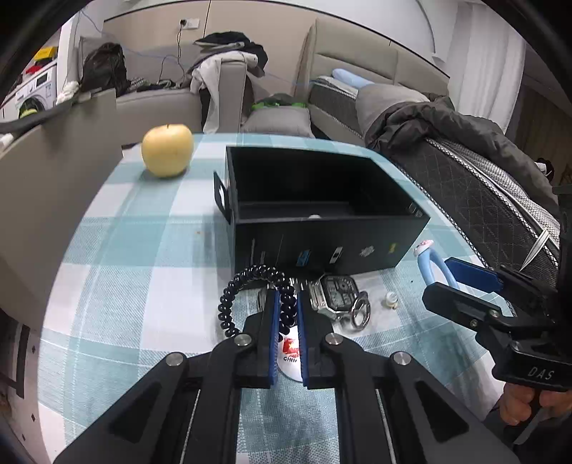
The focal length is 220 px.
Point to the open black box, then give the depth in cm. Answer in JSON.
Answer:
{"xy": [322, 228], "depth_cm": 14.4}

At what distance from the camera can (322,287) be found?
6.75 inches

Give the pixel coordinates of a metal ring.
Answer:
[359, 311]

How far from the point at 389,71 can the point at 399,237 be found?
2.249 meters

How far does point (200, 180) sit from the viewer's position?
10.80 inches

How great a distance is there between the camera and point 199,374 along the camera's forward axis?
6.4 centimetres

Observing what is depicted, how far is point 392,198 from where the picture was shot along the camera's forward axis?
21.7 cm

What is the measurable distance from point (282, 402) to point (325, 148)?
1.495 feet

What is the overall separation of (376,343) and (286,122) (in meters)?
1.410

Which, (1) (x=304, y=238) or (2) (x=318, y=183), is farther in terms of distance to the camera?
(2) (x=318, y=183)

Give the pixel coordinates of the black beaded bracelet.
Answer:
(250, 282)

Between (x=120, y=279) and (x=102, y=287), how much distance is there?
0.069 ft

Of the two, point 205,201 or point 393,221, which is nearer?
point 393,221

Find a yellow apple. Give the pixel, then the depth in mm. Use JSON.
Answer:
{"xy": [167, 150], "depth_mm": 228}

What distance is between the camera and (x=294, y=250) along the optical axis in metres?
0.151

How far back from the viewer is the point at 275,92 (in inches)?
62.09

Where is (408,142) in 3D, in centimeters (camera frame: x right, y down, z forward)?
(44.0, -36.5, 64.1)

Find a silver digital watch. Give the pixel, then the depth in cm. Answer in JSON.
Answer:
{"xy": [334, 294], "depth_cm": 16.9}

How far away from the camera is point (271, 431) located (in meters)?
0.101

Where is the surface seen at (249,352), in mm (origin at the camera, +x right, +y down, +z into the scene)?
(-14, 41, 76)

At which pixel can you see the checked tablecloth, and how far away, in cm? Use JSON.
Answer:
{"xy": [124, 250], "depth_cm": 17.4}

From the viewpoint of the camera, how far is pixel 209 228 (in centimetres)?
21.5

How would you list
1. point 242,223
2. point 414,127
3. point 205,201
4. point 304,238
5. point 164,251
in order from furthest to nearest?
1. point 414,127
2. point 205,201
3. point 164,251
4. point 304,238
5. point 242,223
